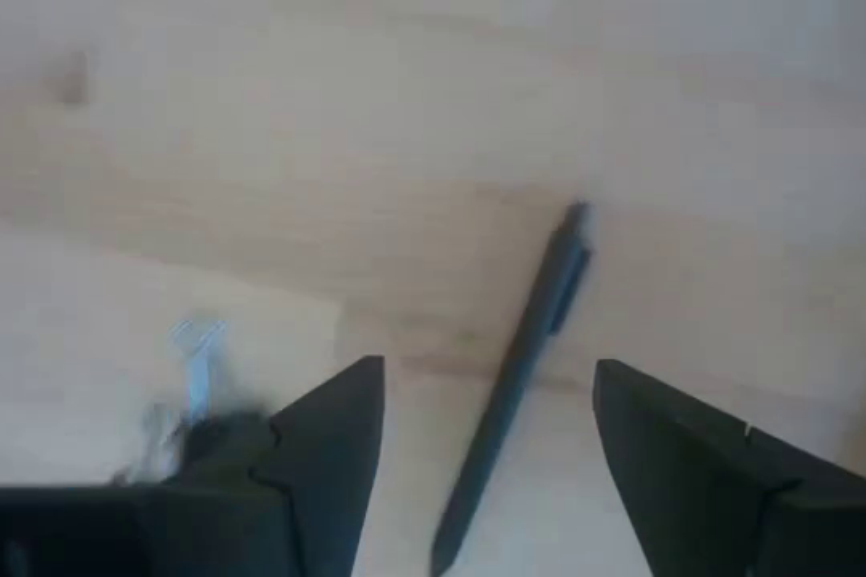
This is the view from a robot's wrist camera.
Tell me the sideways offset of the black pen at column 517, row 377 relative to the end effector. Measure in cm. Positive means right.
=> +1.3
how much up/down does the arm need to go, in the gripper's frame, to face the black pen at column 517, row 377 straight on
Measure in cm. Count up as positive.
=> -3.5
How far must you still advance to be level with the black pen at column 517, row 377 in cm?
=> 5.9
